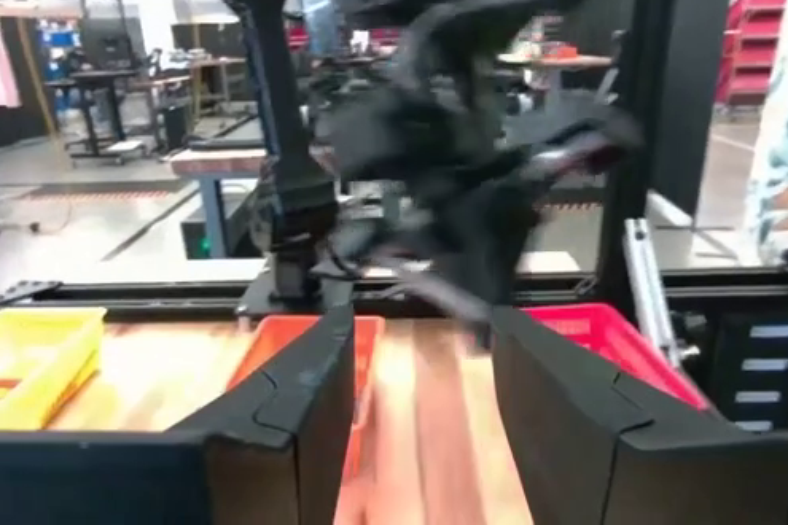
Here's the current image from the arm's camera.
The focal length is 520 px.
The orange tray seen at <280, 328> lies roughly forty centimetres from the fingertips.
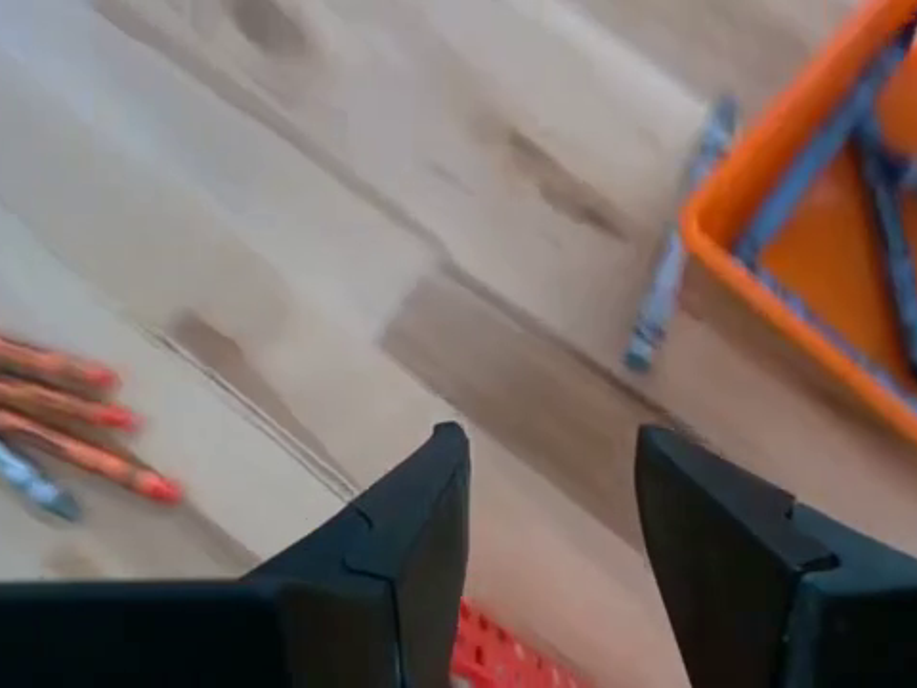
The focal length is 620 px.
The reddish-orange crayon seen at <67, 371> lies roughly twenty centimetres from the fingertips.
